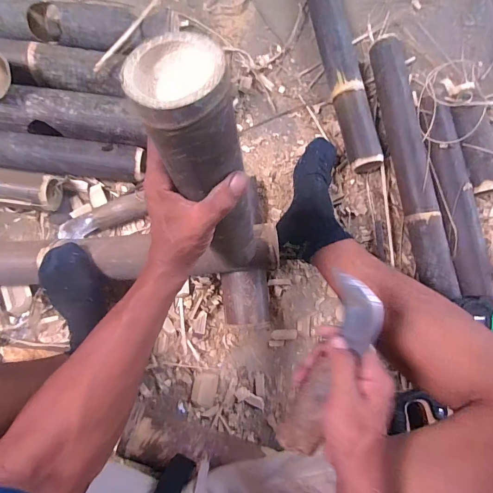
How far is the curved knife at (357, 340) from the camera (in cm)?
35.6
